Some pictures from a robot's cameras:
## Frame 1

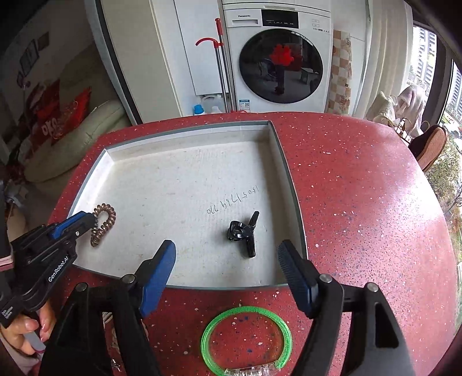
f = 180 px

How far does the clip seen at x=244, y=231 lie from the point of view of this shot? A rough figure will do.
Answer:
That's 15 centimetres.
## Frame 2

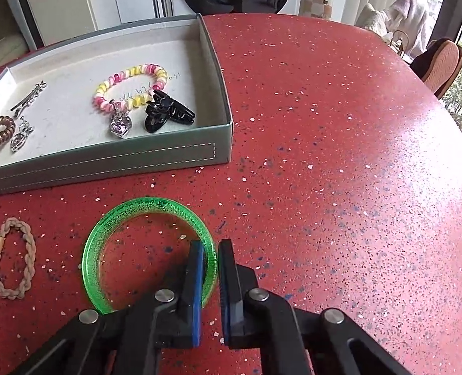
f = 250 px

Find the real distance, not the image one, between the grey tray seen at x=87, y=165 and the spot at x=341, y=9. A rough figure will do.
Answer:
approx 142 centimetres
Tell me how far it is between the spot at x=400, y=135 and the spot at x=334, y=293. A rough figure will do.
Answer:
Best guess: 17 centimetres.
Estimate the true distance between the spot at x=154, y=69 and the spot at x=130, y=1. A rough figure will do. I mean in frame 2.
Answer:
roughly 104 centimetres
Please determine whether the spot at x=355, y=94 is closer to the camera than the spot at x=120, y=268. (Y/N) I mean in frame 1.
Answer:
N
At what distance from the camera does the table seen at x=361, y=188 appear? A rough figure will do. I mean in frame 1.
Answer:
Roughly 18 centimetres.
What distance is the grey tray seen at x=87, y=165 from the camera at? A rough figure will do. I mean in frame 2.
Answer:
Estimated at 14 centimetres.
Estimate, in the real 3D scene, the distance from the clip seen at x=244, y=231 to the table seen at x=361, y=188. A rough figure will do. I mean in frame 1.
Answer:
My estimate is 17 centimetres.
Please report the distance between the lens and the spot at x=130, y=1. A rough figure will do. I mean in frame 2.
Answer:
Roughly 83 centimetres.
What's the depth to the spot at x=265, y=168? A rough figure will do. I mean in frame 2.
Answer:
Approximately 17 centimetres.
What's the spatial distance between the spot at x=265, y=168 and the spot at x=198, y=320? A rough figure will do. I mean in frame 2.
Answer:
12 centimetres
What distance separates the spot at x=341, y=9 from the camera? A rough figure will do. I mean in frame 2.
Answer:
Looks like 96 centimetres.
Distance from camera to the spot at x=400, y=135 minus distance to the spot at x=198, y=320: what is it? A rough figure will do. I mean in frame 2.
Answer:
About 12 centimetres further away.
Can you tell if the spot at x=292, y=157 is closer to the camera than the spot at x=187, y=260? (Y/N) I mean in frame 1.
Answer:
N
